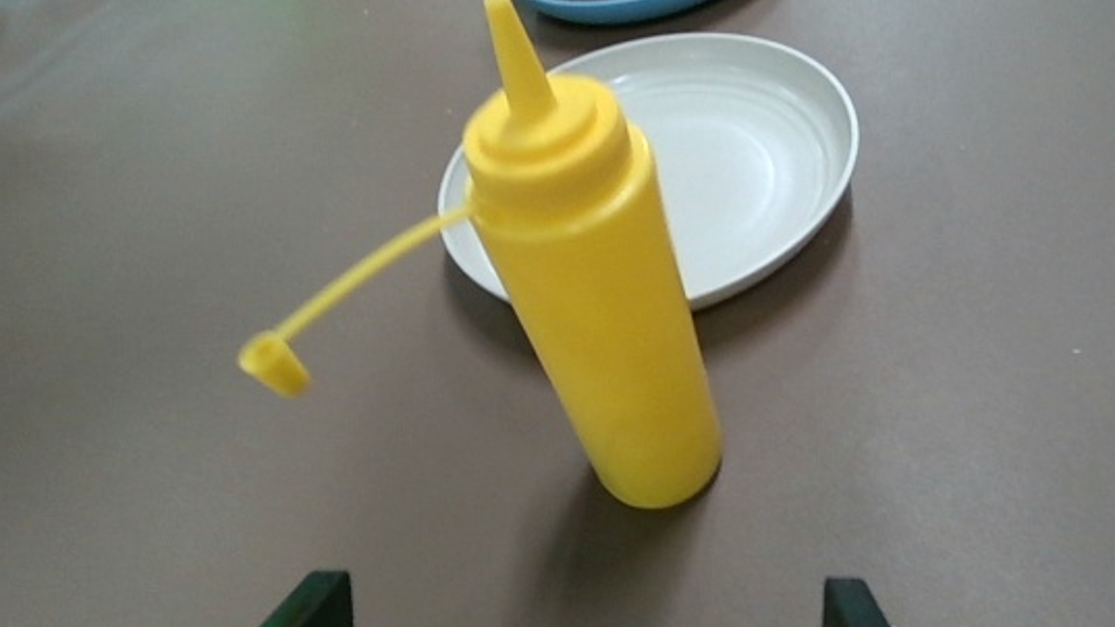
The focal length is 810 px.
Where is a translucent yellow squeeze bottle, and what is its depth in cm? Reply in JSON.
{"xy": [567, 216], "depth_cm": 18.1}
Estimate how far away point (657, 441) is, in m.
0.245
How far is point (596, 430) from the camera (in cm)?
24.6
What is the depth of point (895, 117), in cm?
39.4
